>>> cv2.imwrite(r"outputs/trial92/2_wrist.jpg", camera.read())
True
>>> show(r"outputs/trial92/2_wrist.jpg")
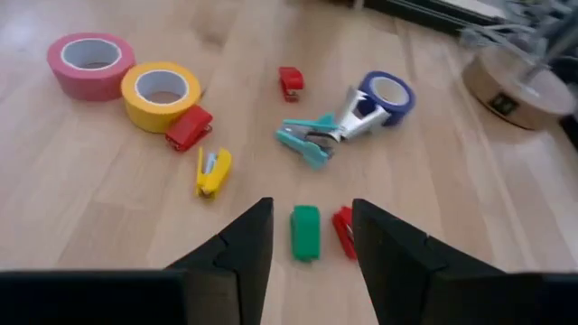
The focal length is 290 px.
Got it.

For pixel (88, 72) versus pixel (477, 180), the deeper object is pixel (477, 180).
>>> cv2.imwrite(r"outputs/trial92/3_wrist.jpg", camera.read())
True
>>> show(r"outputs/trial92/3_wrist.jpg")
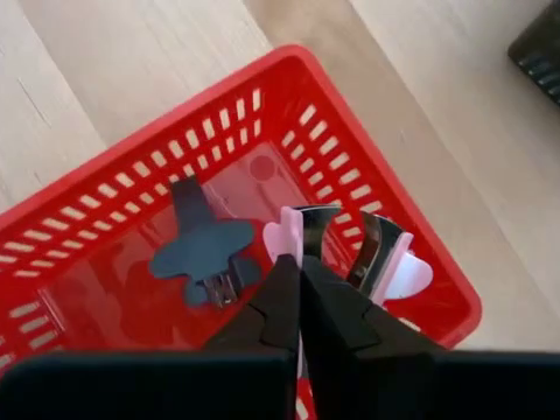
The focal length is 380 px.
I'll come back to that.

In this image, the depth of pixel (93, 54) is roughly 17.3 centimeters.
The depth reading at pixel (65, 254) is 15.4 centimeters.
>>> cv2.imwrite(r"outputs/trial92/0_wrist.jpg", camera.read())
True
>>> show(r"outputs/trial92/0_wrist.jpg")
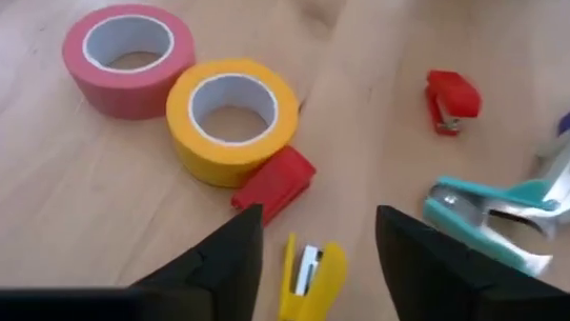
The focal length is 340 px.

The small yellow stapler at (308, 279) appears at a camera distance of 13.6 centimeters.
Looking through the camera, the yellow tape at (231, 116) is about 18.6 centimeters away.
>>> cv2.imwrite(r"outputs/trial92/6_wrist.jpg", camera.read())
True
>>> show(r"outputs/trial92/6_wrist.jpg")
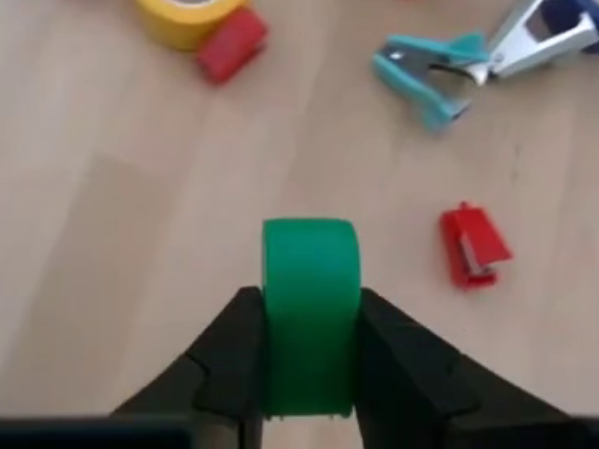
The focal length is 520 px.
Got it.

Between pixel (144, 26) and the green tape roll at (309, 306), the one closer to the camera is the green tape roll at (309, 306).
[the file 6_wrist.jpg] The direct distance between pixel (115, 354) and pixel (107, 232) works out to 5.7 centimeters.
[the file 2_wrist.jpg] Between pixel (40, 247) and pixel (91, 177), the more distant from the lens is pixel (91, 177).
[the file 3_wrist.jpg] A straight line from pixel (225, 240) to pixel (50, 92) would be 10.8 centimeters long.
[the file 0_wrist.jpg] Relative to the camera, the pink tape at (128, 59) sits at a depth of 19.6 centimeters.
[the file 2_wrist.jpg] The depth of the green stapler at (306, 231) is 20.7 centimeters.
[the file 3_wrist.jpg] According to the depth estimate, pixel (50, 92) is 16.9 centimeters from the camera.
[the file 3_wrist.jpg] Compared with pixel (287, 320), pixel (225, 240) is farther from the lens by 8.2 centimeters.
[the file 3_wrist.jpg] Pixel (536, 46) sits 18.1 centimeters from the camera.
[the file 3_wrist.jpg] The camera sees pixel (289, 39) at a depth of 18.5 centimeters.
